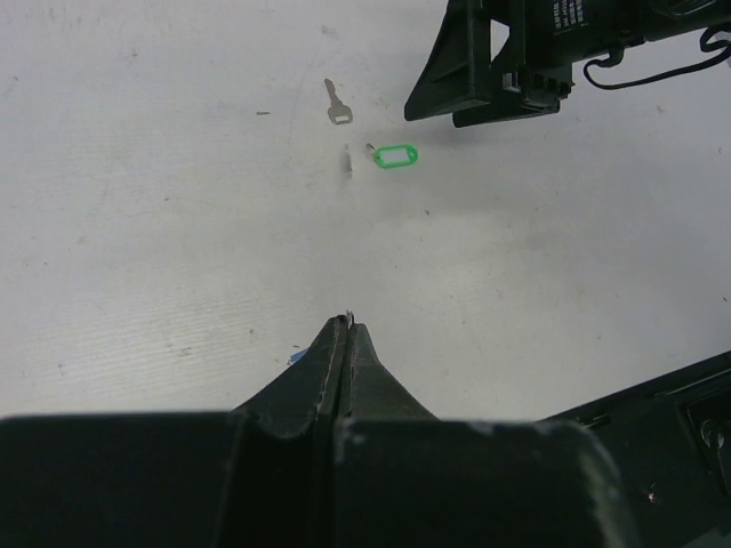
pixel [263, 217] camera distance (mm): 398
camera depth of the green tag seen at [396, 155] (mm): 453
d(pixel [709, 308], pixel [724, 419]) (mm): 127
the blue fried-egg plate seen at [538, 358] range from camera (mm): Not in frame
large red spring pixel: Large red spring not visible
